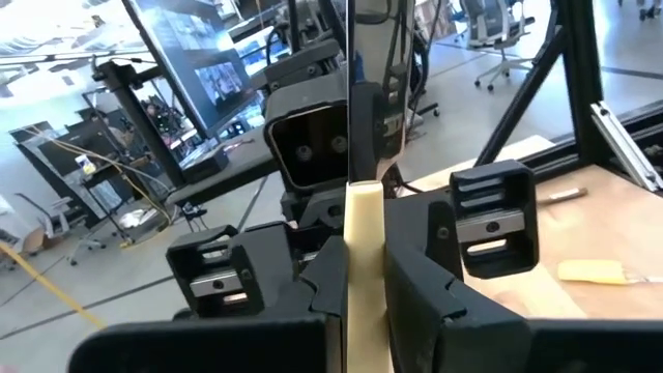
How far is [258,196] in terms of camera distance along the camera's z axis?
3732mm

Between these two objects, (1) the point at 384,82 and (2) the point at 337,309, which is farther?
(1) the point at 384,82

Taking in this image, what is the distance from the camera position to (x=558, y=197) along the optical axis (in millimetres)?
516

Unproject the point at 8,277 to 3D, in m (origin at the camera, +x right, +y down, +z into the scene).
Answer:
(-4.565, 1.224, 4.662)

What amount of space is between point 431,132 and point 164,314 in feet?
9.273

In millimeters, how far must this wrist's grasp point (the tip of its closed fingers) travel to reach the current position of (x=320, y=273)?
34

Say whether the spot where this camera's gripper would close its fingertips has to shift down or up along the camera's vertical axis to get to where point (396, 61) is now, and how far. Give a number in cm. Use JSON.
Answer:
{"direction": "up", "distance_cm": 5.5}

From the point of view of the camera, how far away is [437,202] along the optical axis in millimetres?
145

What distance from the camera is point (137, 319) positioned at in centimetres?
250.2

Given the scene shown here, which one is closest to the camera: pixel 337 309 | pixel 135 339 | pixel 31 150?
pixel 135 339

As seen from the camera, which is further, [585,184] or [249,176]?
[249,176]

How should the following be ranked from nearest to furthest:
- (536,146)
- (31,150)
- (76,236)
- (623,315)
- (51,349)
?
(623,315)
(536,146)
(51,349)
(31,150)
(76,236)

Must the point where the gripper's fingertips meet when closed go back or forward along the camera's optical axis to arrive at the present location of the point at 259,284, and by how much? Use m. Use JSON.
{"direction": "forward", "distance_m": 0.041}

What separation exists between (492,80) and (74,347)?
4.702 m

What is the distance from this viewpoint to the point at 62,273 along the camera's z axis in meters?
4.209

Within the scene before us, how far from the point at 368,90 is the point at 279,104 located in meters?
0.086

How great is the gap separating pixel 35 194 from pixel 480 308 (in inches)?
230.67

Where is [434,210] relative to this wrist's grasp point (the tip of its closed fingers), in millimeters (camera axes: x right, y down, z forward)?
(33, -10, 36)

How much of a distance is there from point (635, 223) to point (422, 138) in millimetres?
2979

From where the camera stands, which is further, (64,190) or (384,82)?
(64,190)

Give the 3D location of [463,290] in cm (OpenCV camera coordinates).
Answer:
(2.6, 2.1, 6.8)

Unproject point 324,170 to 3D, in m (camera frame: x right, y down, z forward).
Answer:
(-0.005, -0.010, 0.180)

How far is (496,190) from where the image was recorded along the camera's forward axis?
165 millimetres

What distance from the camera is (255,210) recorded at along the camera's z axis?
11.147 ft

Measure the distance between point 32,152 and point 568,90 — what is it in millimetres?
5302

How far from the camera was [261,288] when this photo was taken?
149 millimetres

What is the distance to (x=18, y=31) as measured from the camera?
158.30 inches
